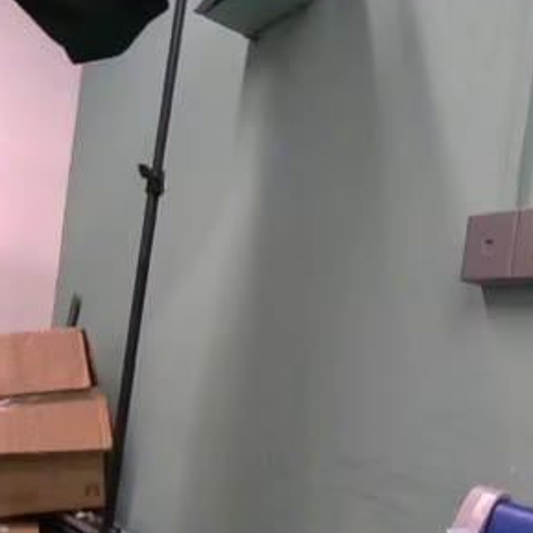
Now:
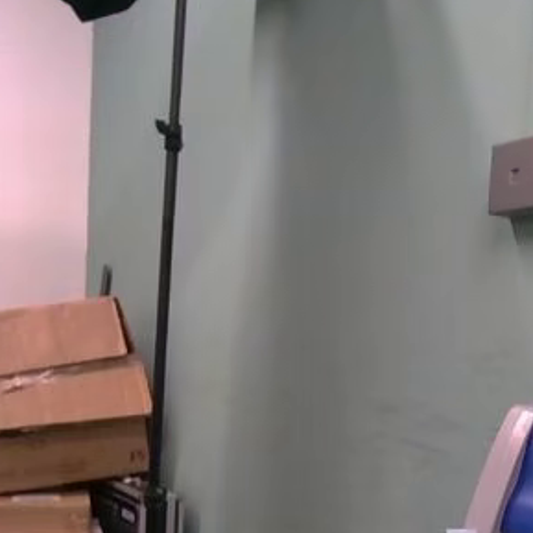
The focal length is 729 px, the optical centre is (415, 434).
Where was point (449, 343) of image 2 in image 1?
[415, 403]
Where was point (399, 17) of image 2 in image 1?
[385, 86]
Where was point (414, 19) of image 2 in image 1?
[399, 89]
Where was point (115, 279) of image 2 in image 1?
[83, 309]
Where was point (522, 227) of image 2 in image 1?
[493, 297]
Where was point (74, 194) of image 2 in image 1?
[49, 223]
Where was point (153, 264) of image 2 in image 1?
[124, 299]
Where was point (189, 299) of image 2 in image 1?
[158, 337]
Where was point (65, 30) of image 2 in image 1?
[54, 63]
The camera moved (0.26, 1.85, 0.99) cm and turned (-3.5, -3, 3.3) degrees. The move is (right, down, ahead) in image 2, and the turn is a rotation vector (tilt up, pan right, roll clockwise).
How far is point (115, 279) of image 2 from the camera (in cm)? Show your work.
In image 1: (83, 309)
Lens distortion: small
Corrected for the turn = (83, 309) rotated by (3.5, 3, -3.3) degrees = (117, 284)
Shift in y = 284 − 279 = 5 px, too small to triangulate
Depth by eye ≈ 231.7 cm
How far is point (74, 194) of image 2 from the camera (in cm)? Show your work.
In image 1: (49, 223)
Lens distortion: small
Corrected for the turn = (49, 223) rotated by (3.5, 3, -3.3) degrees = (77, 200)
Shift in y = 200 − 194 = 6 px, too small to triangulate
Depth by eye ≈ 248.4 cm
